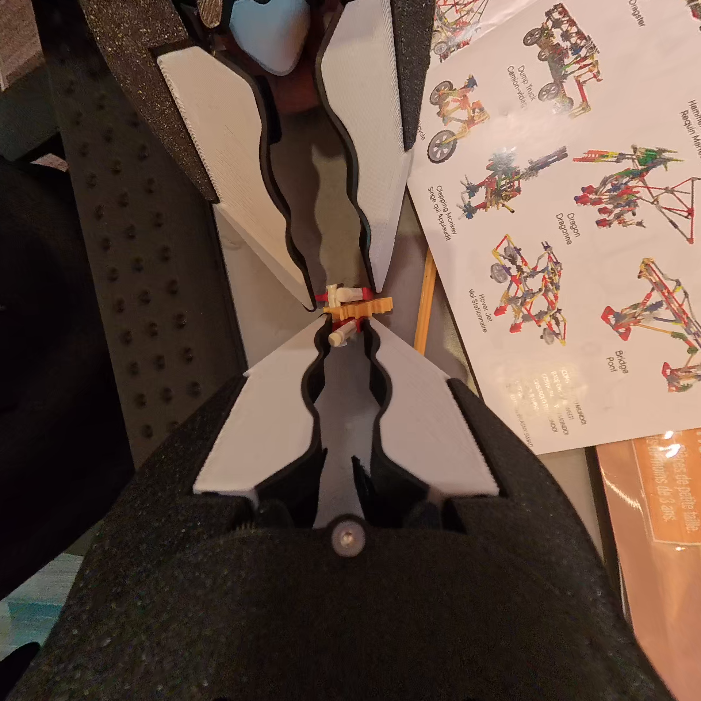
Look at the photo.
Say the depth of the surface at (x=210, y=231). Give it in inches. Roughly 7.5 in from the viewpoint.
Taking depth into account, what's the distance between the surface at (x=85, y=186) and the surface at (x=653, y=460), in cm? Looks like 35.3 cm.
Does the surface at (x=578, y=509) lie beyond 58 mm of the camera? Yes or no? Yes
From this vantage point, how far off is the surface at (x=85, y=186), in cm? Around 20.0 cm.
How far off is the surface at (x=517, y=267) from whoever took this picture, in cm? I'd say 13.2 cm.
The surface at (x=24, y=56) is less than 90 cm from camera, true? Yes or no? No
